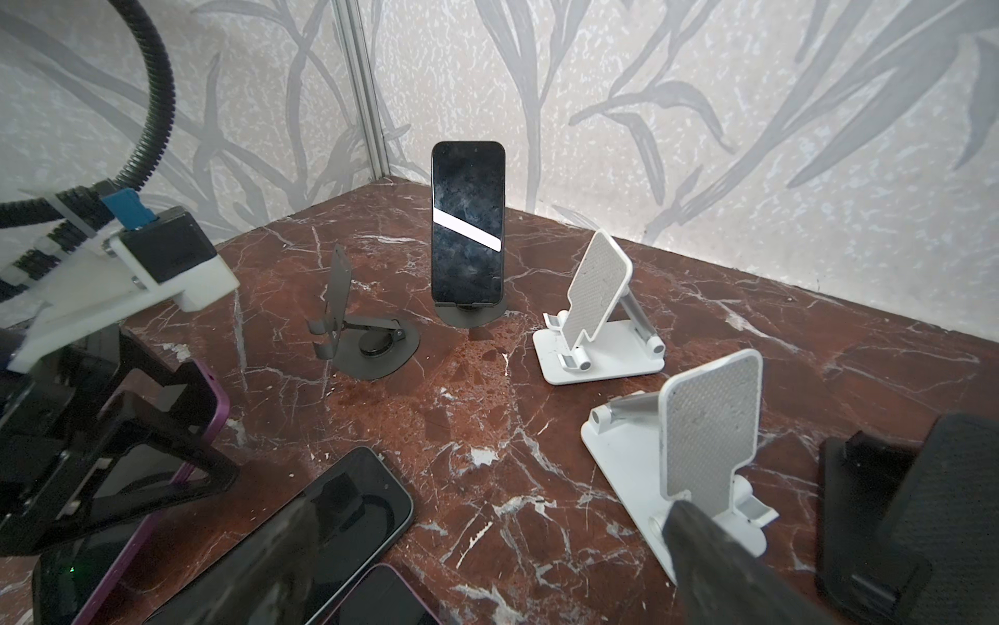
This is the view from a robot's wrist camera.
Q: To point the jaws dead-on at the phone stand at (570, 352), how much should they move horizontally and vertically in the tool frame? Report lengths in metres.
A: right 0.073 m; down 0.086 m
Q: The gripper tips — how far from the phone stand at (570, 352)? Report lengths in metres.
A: roughly 0.240 m
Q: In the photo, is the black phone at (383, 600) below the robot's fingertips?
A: yes
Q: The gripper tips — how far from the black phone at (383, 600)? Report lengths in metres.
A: roughly 0.149 m
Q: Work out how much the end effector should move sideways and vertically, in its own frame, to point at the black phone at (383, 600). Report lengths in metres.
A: left 0.059 m; down 0.129 m
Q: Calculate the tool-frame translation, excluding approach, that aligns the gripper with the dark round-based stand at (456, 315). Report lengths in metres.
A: left 0.039 m; down 0.087 m
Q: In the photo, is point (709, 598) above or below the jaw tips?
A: below
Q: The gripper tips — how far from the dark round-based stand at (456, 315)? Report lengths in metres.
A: roughly 0.301 m
